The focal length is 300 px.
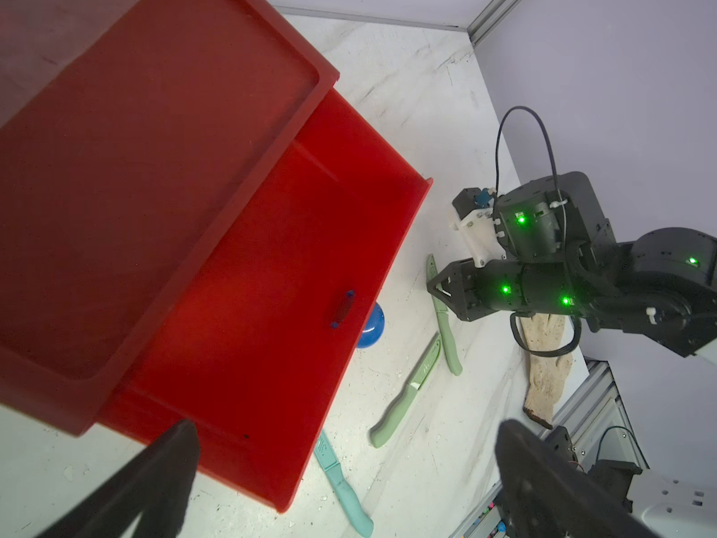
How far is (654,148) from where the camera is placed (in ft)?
1.647

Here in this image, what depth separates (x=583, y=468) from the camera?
0.566 metres

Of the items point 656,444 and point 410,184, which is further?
point 656,444

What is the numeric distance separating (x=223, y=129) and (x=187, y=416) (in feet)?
0.473

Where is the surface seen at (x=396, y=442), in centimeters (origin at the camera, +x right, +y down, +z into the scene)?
(4.8, 20.9, 39.4)

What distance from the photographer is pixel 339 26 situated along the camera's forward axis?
0.465 m

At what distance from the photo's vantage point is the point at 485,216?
36.2cm

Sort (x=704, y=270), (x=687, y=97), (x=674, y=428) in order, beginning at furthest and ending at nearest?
(x=674, y=428)
(x=687, y=97)
(x=704, y=270)

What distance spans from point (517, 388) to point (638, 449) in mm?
390

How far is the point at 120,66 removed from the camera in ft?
0.379

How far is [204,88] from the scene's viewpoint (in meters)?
0.131

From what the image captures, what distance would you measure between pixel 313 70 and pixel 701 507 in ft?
1.824

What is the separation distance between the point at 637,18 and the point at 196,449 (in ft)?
2.457

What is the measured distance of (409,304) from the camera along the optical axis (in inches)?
17.37

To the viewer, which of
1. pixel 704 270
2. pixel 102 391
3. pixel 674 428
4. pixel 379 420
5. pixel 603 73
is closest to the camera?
pixel 102 391

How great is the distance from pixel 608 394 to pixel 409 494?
527mm

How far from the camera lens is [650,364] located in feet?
1.986

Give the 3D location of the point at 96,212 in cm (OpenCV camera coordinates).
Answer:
(-9.3, -1.9, 10.5)

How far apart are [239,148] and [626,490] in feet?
1.858

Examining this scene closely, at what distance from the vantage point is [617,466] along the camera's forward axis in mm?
426

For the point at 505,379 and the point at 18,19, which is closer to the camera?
the point at 18,19

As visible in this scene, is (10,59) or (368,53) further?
(368,53)

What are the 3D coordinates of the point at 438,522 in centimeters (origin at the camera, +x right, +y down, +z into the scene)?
(10.5, 31.1, 40.5)
